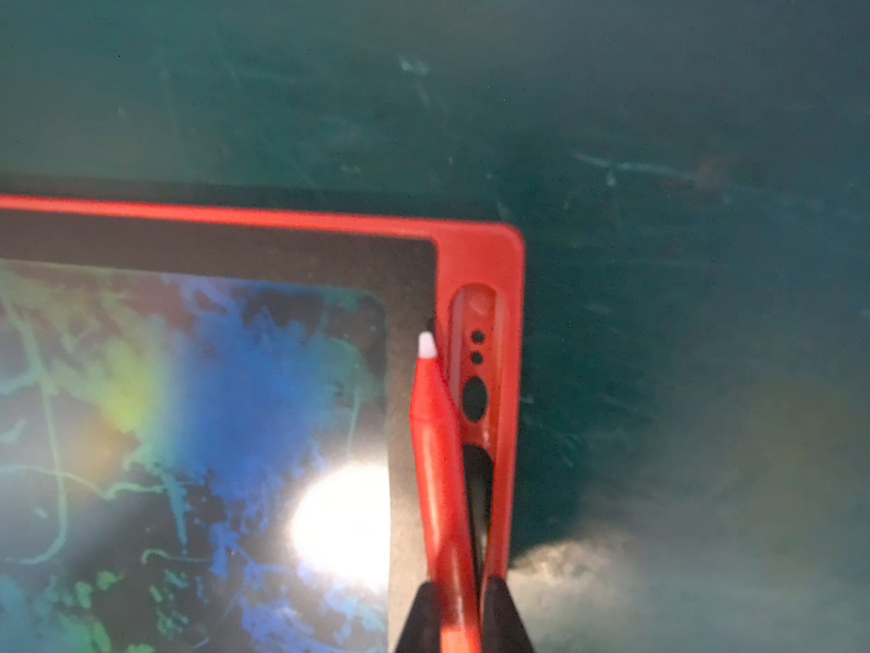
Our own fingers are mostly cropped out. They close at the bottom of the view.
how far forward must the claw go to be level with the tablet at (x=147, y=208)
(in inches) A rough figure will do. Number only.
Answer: 1
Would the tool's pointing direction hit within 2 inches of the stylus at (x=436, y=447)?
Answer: yep
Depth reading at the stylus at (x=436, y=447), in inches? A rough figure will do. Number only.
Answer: 3
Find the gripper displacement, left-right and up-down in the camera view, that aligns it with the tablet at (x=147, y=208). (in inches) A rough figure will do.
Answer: 2 left, 3 up
